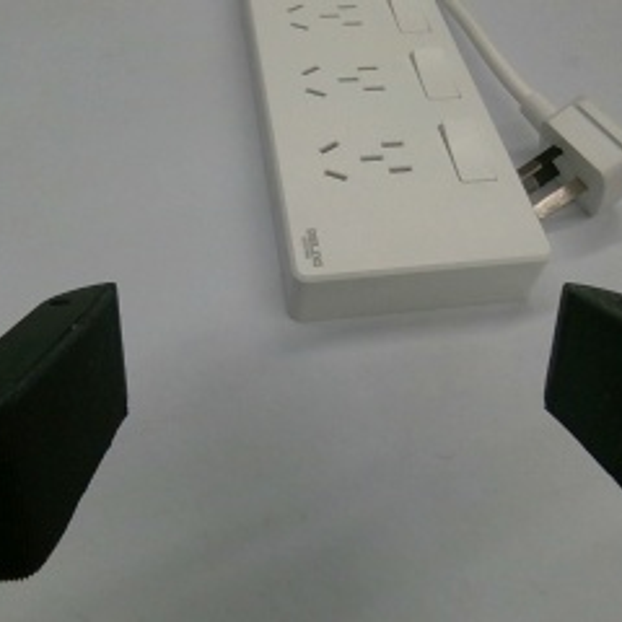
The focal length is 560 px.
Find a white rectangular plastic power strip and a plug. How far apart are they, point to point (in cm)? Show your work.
White rectangular plastic power strip: at (408, 226), depth ≈ 18.6 cm
Plug: at (592, 156), depth ≈ 19.8 cm
Difference across the image ≈ 7.2 cm
Depth difference = 19.8 − 18.6 = 1.2 cm
Straight-line distance = √(difference across the image² + depth difference²) = √(7.2² + 1.2²) = 7.3 cm
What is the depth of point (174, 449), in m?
0.170
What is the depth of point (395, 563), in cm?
15.6
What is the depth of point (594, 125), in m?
0.200
